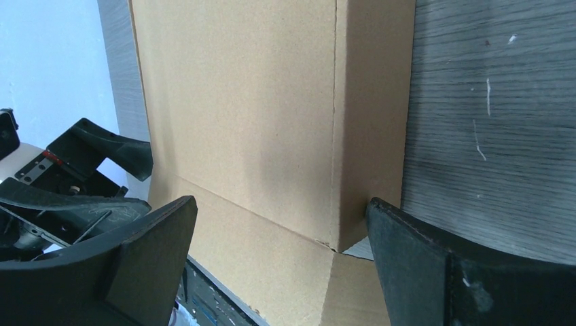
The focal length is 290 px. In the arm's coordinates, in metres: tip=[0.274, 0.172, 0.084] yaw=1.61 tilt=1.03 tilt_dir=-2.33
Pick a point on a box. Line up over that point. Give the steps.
Box: pixel (276, 76)
Going straight down, the gripper lands at: (290, 198)
Gap right in the picture ≈ -0.010 m
Gap up in the picture ≈ 0.062 m
Picture right, in the arm's axes = (cos(yaw), sin(yaw)) = (cos(1.61), sin(1.61)) = (-0.039, 0.999)
Picture up, in the arm's axes = (-sin(yaw), cos(yaw)) = (-0.999, -0.039)
Move = gap right * picture right + gap up * picture up = -0.010 * (-0.039, 0.999) + 0.062 * (-0.999, -0.039) = (-0.062, -0.012) m
Target = tip + move = (0.274, 0.172) + (-0.062, -0.012) = (0.212, 0.160) m
Distance to move = sqrt((-0.062)^2 + (-0.012)^2) = 0.063 m
Already lined up (within 0.02 m)? 0.063 >= 0.02, so no
